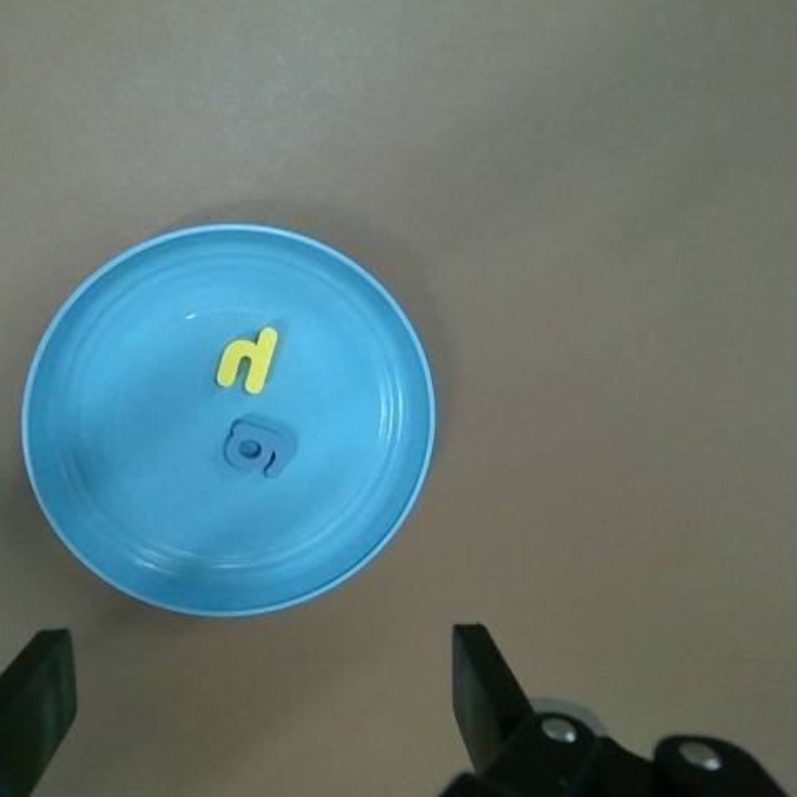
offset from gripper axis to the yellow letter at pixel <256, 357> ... left 1.3 centimetres / up 6.3 centimetres
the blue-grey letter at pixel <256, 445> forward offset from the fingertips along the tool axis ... 17.1 centimetres
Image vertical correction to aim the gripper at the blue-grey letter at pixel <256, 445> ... up
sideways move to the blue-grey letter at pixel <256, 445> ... left 1.4 centimetres
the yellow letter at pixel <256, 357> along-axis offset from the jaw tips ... 15.8 centimetres
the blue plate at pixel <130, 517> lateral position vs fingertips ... left 7.9 centimetres
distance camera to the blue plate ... 33.0 centimetres
